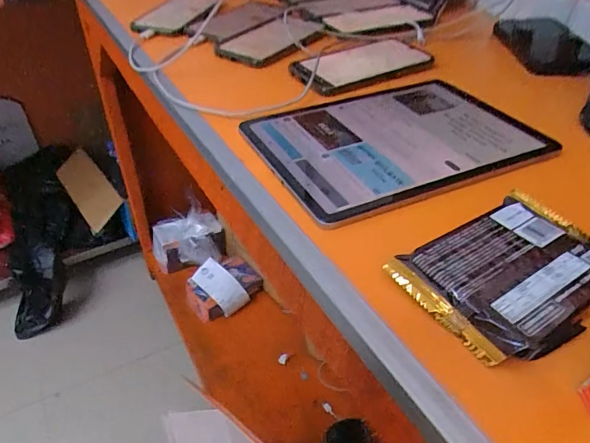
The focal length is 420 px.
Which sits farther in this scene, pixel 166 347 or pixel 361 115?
pixel 166 347

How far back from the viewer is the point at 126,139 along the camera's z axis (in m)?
0.992

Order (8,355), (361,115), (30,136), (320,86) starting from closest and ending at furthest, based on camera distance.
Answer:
1. (361,115)
2. (320,86)
3. (8,355)
4. (30,136)

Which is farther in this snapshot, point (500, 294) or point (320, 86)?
point (320, 86)

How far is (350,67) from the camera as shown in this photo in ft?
1.669

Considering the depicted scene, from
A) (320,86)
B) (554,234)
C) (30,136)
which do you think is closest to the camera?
(554,234)

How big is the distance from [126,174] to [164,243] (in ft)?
0.681

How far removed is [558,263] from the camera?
0.270 metres

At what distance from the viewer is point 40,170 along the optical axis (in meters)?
1.316

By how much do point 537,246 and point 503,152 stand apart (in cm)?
12.4

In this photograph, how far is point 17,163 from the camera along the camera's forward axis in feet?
4.392

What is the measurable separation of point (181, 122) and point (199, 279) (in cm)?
74.9

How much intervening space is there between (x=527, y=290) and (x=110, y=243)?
1225mm

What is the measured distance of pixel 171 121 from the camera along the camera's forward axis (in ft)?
1.493

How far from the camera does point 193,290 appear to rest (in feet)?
3.709

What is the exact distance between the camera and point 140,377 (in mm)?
1108

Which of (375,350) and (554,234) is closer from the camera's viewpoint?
(375,350)

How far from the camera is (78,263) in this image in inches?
48.43

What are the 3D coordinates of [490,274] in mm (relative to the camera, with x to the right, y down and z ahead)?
(116, 33, 264)

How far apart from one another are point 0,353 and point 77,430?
1.074 feet

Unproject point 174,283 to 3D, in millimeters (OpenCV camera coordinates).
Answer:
(-353, 181, 1180)

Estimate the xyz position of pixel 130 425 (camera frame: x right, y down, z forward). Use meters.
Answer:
(-0.426, 0.526, 1.005)

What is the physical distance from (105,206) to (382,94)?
1023 millimetres
